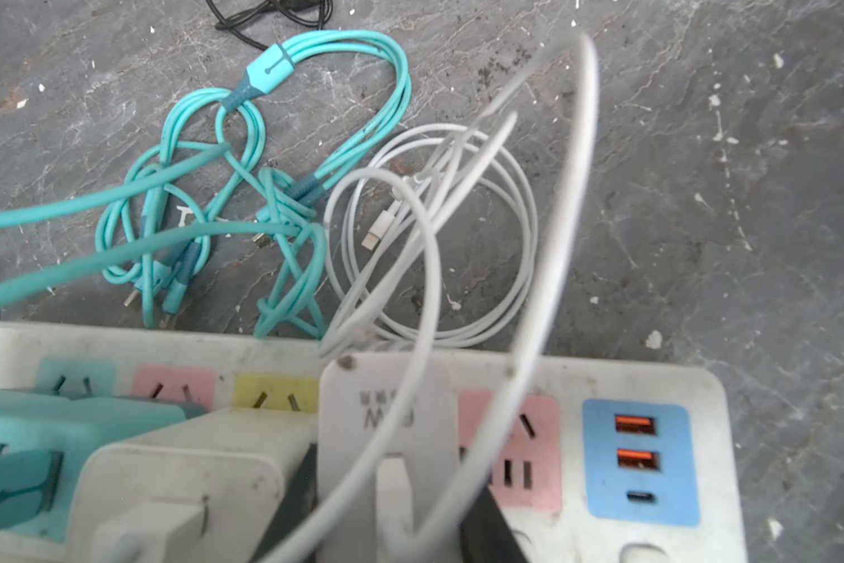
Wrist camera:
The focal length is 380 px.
Determine the physical width of the blue USB block at 638,488. Use cm. Answer: About 3.3 cm.
Estimate depth: the white power strip at 593,535. Use cm. Answer: About 11.4 cm.
